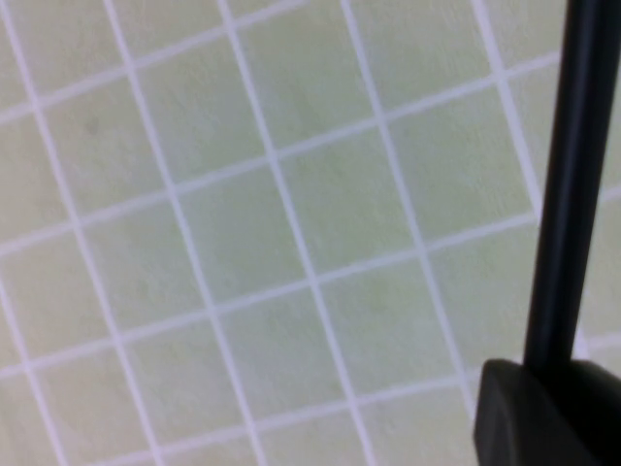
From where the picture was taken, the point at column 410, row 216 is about 20.2 centimeters away.
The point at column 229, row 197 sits 21.2 centimeters from the camera.
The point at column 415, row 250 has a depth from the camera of 20.3 centimeters.
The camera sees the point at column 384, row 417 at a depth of 21.3 centimeters.
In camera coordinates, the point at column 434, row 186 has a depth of 20.0 centimeters.
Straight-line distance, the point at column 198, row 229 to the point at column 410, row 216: 7.7 centimeters.
